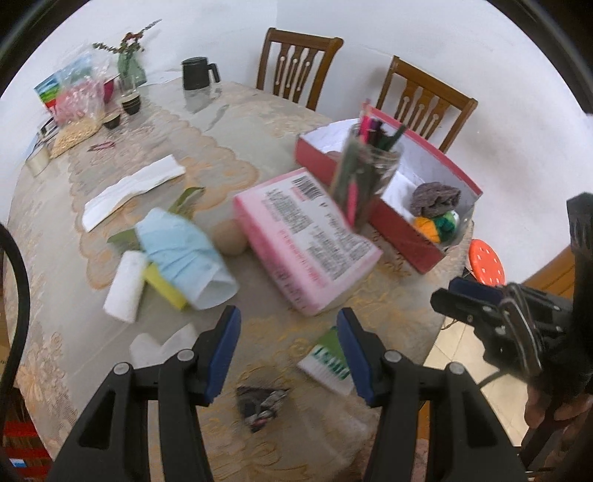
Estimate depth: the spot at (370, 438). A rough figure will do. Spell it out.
One hundred sixty-three millimetres
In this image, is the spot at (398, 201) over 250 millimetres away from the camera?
Yes
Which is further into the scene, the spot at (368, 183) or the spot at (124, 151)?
The spot at (124, 151)
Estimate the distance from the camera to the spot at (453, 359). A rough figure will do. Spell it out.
Nine hundred two millimetres
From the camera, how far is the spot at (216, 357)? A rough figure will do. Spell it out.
Seventy-nine millimetres
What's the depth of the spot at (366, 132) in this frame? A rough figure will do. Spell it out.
One hundred eighty-five millimetres
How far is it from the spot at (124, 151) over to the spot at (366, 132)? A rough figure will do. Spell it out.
Four hundred sixty millimetres
